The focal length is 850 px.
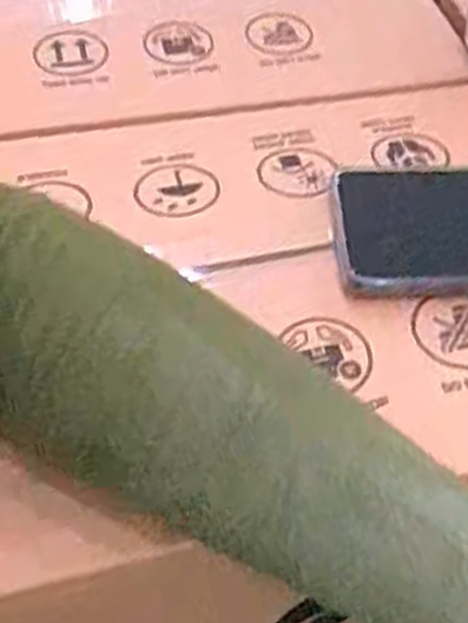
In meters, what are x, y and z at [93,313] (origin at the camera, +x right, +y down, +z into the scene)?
(-0.047, 0.000, 0.299)

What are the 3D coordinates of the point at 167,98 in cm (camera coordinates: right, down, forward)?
(-3.9, -12.4, 49.3)

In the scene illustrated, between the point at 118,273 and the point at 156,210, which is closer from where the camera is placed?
the point at 118,273

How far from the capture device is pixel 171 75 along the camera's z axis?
0.506 m

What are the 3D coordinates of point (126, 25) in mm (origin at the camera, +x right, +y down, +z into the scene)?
(-67, -178, 524)

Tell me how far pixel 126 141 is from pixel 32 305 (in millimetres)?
198

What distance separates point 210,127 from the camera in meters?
0.480

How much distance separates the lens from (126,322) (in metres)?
0.301

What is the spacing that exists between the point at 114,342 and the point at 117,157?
0.620ft

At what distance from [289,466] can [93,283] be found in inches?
3.63

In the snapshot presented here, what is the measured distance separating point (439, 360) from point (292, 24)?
0.891ft

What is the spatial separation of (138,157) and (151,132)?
0.074 feet

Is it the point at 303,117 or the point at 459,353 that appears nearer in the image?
the point at 459,353

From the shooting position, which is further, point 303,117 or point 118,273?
point 303,117

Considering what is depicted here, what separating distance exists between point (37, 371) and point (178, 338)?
0.048m

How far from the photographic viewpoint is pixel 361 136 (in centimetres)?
46.7

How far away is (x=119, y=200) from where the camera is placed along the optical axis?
43.7 centimetres

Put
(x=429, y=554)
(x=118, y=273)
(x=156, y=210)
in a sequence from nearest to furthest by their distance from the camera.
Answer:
(x=429, y=554), (x=118, y=273), (x=156, y=210)

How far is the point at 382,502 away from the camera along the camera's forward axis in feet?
0.914

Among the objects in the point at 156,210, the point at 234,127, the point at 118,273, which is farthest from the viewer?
the point at 234,127

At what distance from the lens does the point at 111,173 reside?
451 millimetres

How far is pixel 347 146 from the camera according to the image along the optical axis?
457mm

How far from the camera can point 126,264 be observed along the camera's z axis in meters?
0.314
